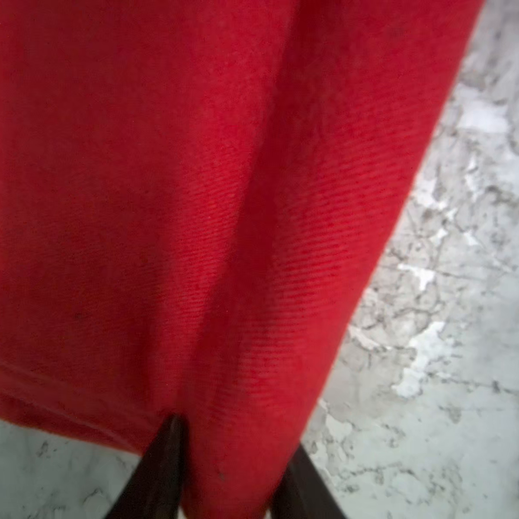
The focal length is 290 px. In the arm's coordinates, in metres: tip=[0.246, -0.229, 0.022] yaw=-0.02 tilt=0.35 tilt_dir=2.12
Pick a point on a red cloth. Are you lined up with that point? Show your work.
Red cloth: pixel (64, 179)
Spot straight below the gripper: (219, 428)
Offset right in the picture ≈ -0.051 m
Offset up in the picture ≈ 0.076 m
Picture right, in the arm's axes = (cos(yaw), sin(yaw)) = (cos(-0.02), sin(-0.02)) = (1.000, -0.020)
Picture up, in the arm's axes = (-sin(yaw), cos(yaw)) = (0.020, 1.000)
Move = offset right × picture right + offset up × picture up = -0.051 × (1.000, -0.020) + 0.076 × (0.020, 1.000) = (-0.049, 0.077) m
New position = tip + move = (0.246, -0.229) + (-0.049, 0.077) = (0.197, -0.152) m
Distance to move = √((-0.049)² + 0.077²) = 0.091 m
Lined up (within 0.02 m)? 0.091 ≥ 0.02, so no
